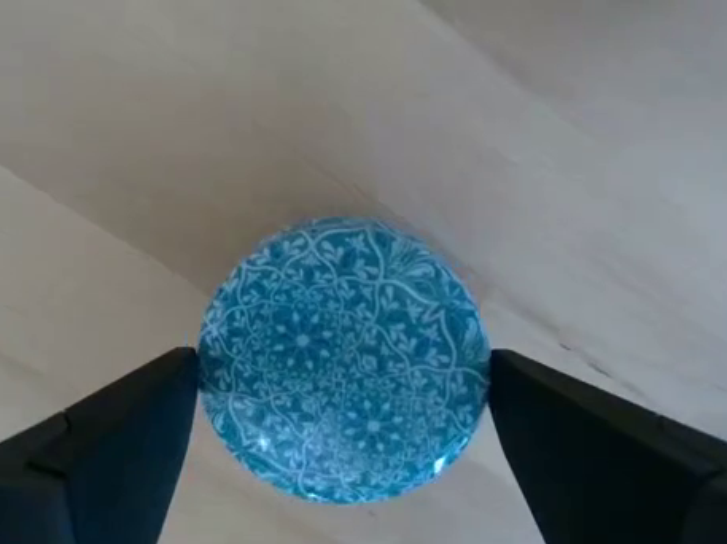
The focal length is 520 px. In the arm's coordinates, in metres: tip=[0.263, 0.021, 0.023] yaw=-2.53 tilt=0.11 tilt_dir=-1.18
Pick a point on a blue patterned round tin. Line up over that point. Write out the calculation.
Blue patterned round tin: at (341, 358)
Going straight down, the gripper lands at: (349, 371)
Error right in the image ≈ -0.002 m
Error up in the image ≈ 0.004 m
Image right, in the arm's axes = (cos(yaw), sin(yaw)) = (cos(-2.53), sin(-2.53)) = (-0.819, -0.574)
Image up, in the arm's axes = (-sin(yaw), cos(yaw)) = (0.574, -0.819)
Move = error right · image right + error up · image up = -0.002 · (-0.819, -0.574) + 0.004 · (0.574, -0.819) = (0.004, -0.002) m
Target = tip + move = (0.263, 0.021) + (0.004, -0.002) = (0.267, 0.019) m
Length of the move = √(0.004² + (-0.002)²) = 0.004 m
Lined up before the move (within 0.02 m)? 0.004 < 0.02, so yes
